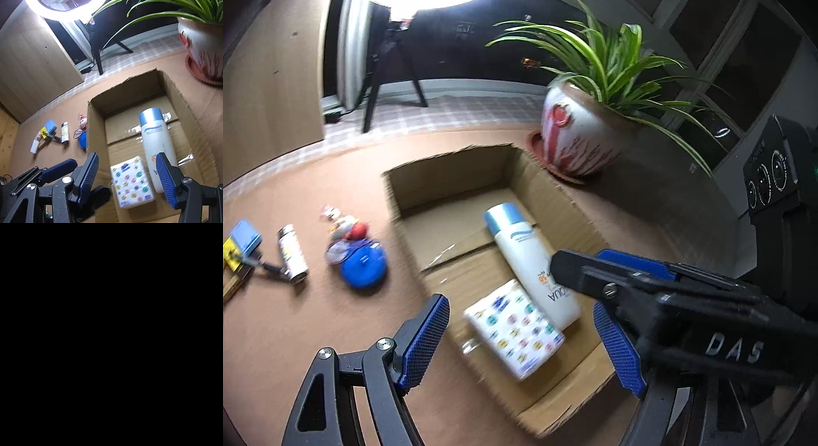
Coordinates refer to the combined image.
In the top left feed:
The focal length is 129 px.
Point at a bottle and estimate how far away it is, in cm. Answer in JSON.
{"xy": [157, 143], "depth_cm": 19.4}
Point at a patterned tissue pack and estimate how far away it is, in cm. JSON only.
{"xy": [133, 183], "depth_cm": 17.5}
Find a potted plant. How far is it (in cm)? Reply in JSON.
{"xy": [214, 46], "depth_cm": 14.8}
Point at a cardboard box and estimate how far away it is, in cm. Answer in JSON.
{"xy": [95, 127], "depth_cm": 25.4}
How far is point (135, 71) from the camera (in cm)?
35.8
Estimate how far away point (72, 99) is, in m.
0.431
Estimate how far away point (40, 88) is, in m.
0.468
